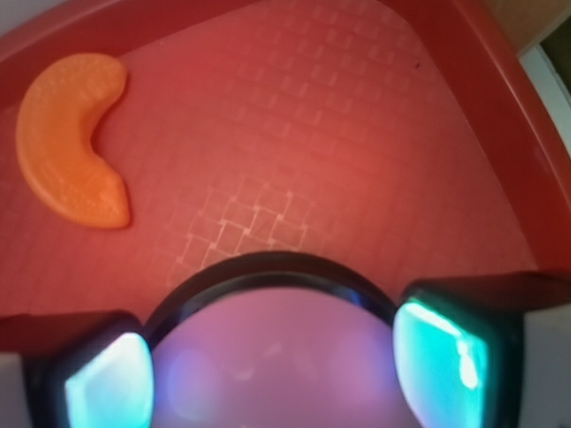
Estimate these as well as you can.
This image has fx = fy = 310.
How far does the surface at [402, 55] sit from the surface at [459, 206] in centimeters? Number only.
5.7
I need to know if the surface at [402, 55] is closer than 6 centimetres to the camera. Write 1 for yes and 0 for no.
0
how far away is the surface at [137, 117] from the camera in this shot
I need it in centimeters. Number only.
10.3
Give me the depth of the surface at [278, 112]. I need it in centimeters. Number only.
10.6
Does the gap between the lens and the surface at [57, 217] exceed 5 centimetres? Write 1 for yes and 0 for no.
1
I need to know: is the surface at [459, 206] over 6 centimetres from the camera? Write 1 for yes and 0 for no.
1
